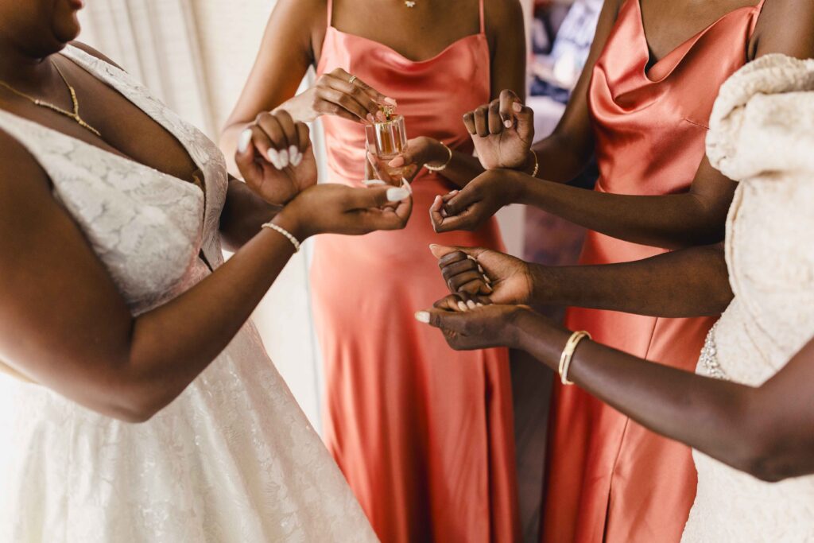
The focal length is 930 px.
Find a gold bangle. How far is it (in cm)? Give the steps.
Position in the image: (570, 354)
Opposite edges: (560, 382), (579, 331)
Size in the image = sqrt((579 - 560)^2 + (382 - 331)^2) = 54 px
Physical size: about 5.6 cm
Depth = focal length * physical size / size in the image = 930 * 5.6 / 54 = 96.4 cm
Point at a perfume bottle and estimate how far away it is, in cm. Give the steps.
Position in the image: (388, 141)
Opposite edges: (384, 106), (394, 182)
Size in the image = sqrt((394 - 384)^2 + (182 - 106)^2) = 77 px
Physical size: about 10.2 cm
Depth = focal length * physical size / size in the image = 930 * 10.2 / 77 = 123.2 cm
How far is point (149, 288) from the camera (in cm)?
96.1
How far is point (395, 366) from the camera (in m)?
1.463
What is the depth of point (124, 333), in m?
0.874
